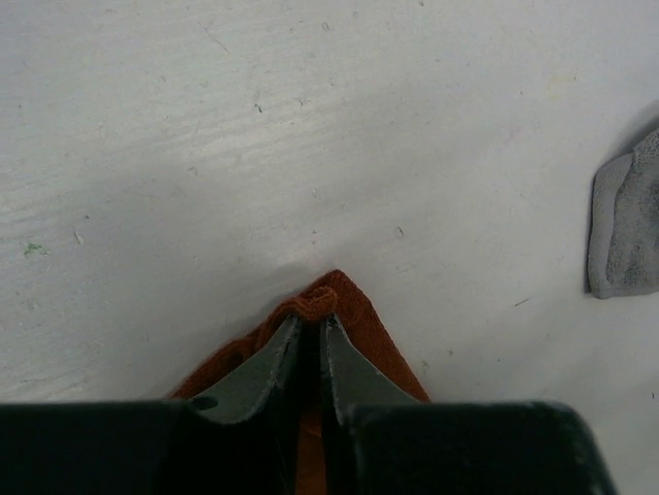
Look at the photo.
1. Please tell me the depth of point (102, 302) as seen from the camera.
Estimated at 134 mm.
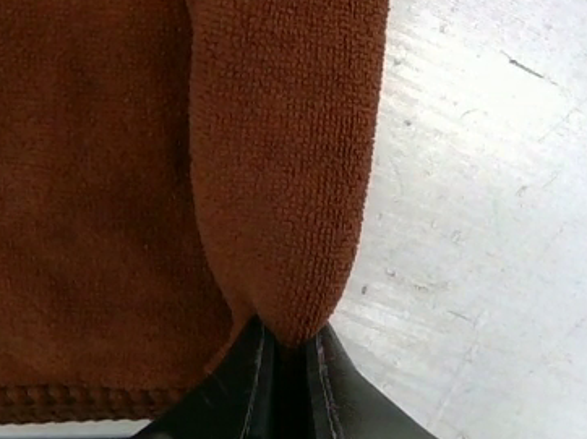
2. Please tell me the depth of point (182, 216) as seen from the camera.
Estimated at 143 mm.
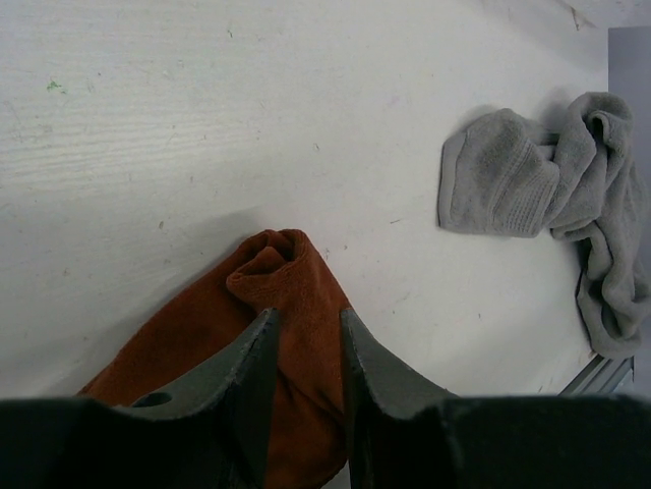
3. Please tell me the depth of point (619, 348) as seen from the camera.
Estimated at 528 mm.
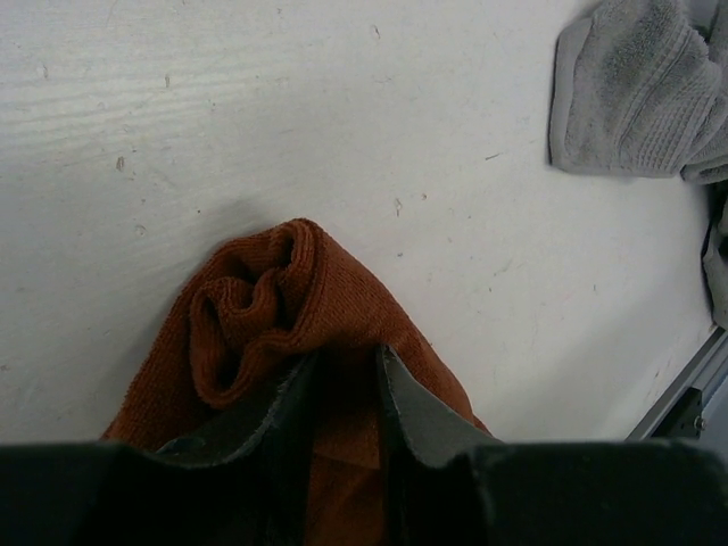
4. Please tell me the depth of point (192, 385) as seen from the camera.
Estimated at 132 mm.
